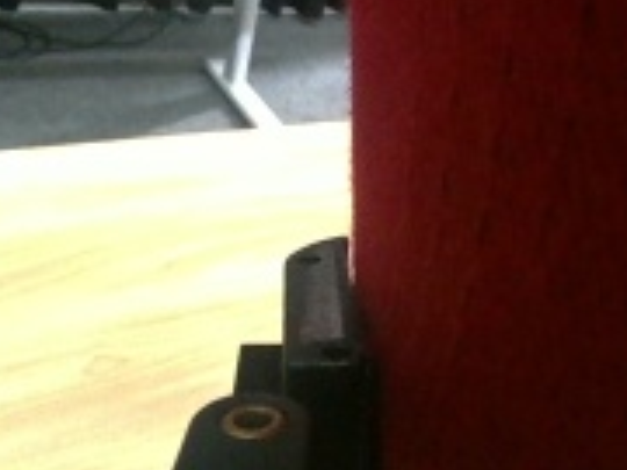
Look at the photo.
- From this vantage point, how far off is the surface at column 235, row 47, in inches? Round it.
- 72 inches
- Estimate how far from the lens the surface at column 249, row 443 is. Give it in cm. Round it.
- 7 centimetres
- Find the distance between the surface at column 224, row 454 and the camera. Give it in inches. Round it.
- 3 inches
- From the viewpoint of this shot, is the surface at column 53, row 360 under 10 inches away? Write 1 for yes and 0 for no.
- 0
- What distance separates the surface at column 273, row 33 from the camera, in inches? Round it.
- 90 inches
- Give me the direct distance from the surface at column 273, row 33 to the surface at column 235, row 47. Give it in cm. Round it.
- 47 centimetres
